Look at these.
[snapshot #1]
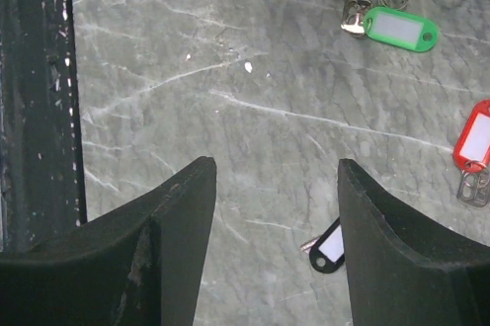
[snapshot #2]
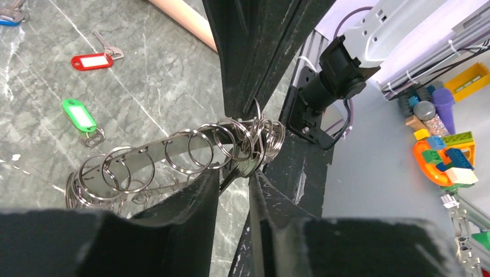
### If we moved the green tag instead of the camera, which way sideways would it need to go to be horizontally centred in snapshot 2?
Right

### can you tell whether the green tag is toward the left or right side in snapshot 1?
Right

